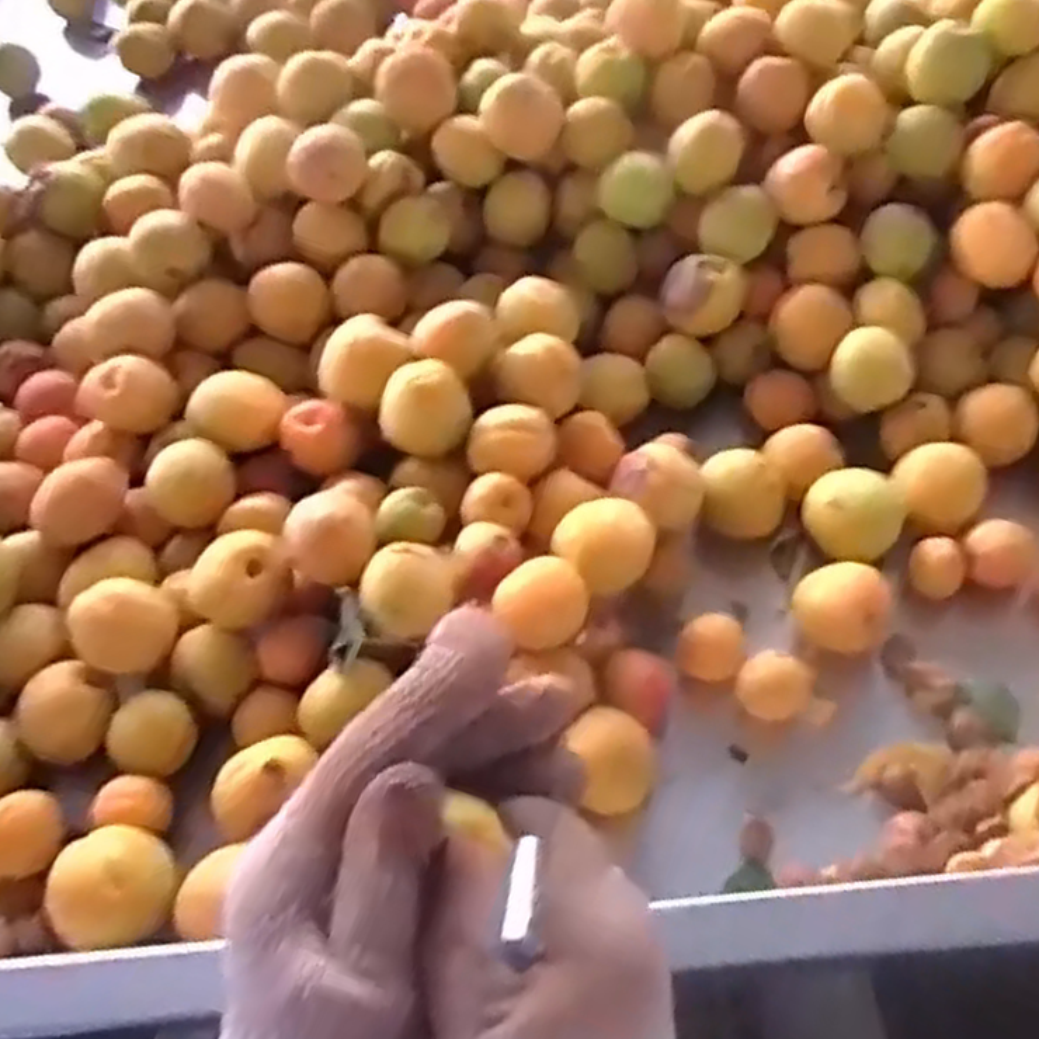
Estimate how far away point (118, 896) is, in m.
0.42
